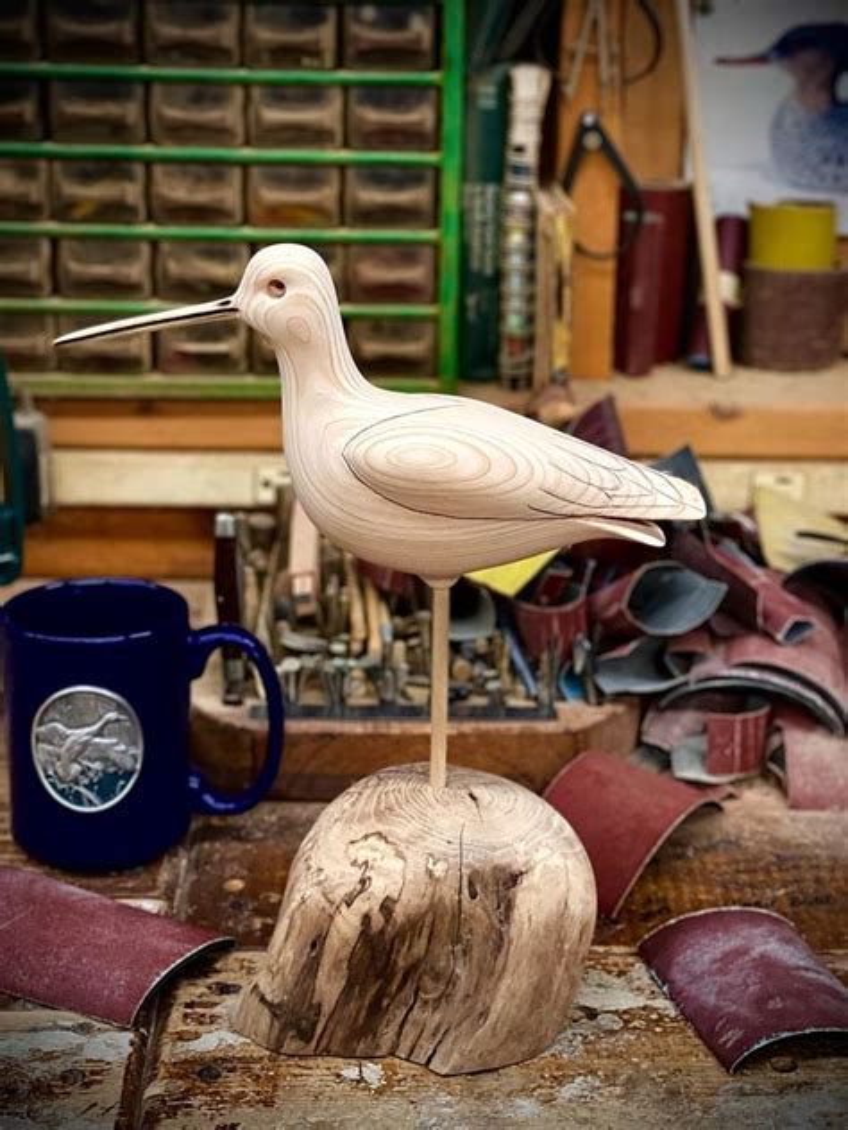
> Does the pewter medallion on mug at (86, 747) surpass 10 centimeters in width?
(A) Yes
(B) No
B
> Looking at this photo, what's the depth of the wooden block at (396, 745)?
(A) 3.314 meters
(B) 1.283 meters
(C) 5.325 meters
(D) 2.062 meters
B
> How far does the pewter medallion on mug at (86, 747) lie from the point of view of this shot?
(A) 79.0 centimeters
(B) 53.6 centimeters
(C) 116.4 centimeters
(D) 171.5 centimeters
C
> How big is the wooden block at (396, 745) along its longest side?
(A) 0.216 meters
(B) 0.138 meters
A
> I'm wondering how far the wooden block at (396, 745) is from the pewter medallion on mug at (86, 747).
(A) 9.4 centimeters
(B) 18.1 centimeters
B
